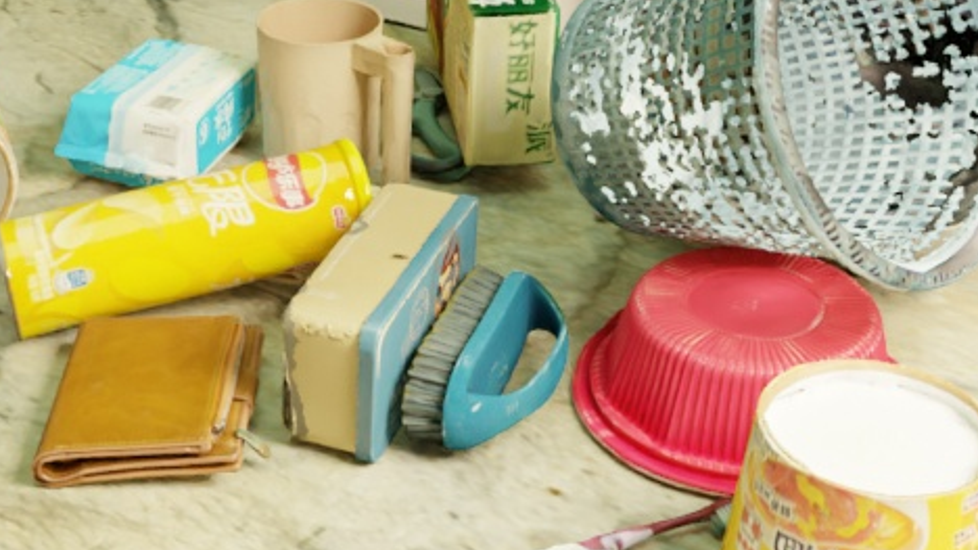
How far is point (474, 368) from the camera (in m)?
1.006
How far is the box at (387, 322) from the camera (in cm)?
103.9
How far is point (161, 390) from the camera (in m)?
0.999
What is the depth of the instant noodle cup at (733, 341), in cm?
103.9
